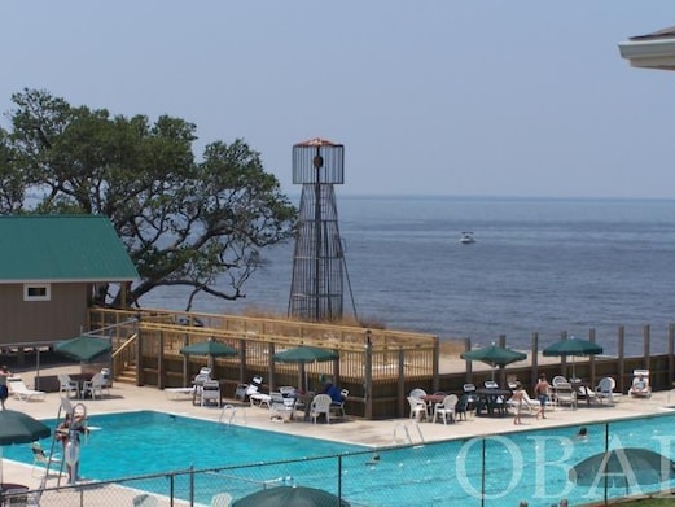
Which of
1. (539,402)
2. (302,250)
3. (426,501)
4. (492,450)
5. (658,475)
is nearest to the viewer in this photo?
(658,475)

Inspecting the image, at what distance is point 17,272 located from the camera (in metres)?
41.6

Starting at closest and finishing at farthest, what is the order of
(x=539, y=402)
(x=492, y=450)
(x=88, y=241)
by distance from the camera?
(x=492, y=450), (x=539, y=402), (x=88, y=241)

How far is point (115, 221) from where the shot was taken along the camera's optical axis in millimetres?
55415

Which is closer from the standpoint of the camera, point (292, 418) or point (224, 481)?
point (224, 481)

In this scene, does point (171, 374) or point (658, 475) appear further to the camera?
point (171, 374)

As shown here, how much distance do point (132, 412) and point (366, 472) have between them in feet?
34.0

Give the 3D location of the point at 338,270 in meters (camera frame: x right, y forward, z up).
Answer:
(0.05, 52.67, -0.66)

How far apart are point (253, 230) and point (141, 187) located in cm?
533

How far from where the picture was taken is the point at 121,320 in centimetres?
4202

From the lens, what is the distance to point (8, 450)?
29.9 metres

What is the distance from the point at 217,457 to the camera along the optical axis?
97.7 ft

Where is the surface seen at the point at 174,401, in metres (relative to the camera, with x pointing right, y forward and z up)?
(-4.40, 36.14, -3.98)

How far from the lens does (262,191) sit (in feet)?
188

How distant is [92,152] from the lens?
54212 mm

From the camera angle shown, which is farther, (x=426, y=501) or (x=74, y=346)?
(x=74, y=346)

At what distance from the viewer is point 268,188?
5733 cm

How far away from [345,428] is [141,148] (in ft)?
82.0

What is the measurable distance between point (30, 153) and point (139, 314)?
1651 centimetres

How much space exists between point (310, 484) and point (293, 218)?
34.9 m

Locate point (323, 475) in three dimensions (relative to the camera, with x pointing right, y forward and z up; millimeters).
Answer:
(-282, 26547, -4380)

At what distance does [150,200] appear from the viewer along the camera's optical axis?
5473 centimetres

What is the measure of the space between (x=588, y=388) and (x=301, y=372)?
8607 mm
